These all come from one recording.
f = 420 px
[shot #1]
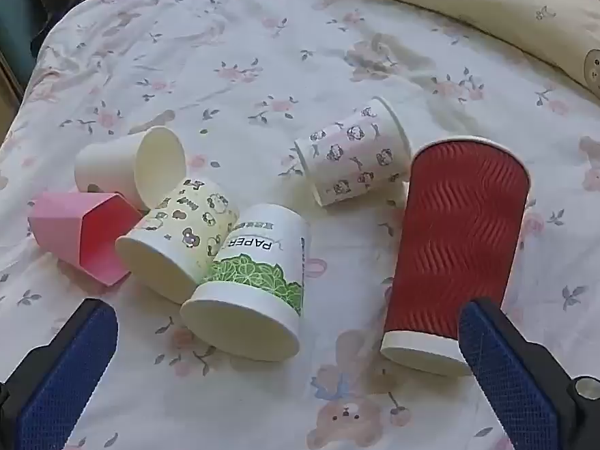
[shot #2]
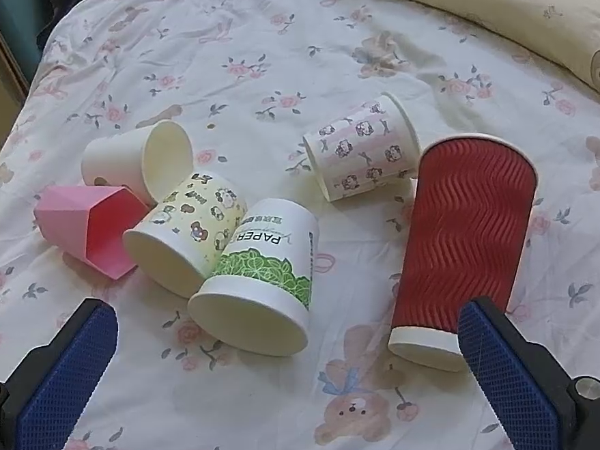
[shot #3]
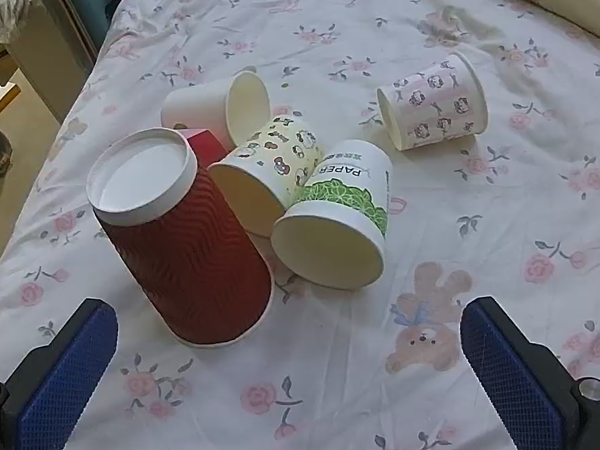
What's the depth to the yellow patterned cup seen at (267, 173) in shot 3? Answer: Approx. 274 mm
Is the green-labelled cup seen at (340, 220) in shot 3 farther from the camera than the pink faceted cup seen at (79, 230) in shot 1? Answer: No
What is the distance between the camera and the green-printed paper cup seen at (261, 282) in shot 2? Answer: Approx. 221 mm
